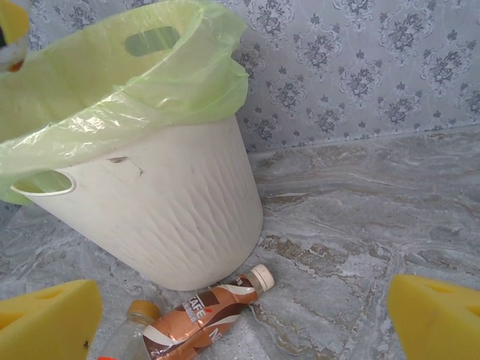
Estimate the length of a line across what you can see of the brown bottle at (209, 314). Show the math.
True size ≈ 5.2 cm
Opposite edges: (197, 294), (222, 334)
Size in the image = √((222 - 197)² + (334 - 294)²) = 47 px
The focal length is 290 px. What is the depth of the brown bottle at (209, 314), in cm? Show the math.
Distance = focal length × true size / size in the image = 290 × 5.2 / 47 = 32.1 cm
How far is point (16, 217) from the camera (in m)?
0.682
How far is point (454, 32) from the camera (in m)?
0.388
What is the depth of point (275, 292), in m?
0.378
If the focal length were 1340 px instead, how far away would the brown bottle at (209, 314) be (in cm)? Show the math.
Distance = focal length × true size / size in the image = 1340 × 5.2 / 47 = 148.3 cm
